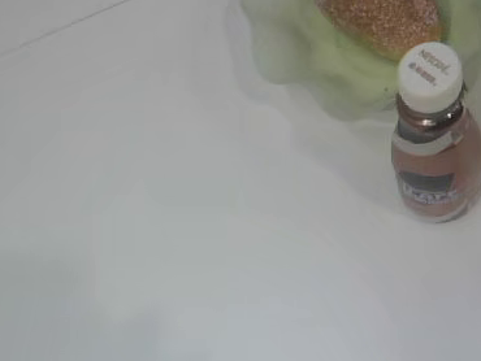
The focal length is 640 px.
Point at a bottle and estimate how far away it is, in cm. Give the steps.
Location: (436, 139)
Edge pixels: (394, 131), (480, 131)
Size in pixels = 480 - 394 = 86 px
Physical size ~ 5.1 cm
Distance = focal length * physical size / size in pixels = 640 * 5.1 / 86 = 38.0 cm
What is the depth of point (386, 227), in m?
0.471
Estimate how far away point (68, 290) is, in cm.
52.2
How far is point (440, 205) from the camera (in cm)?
42.2
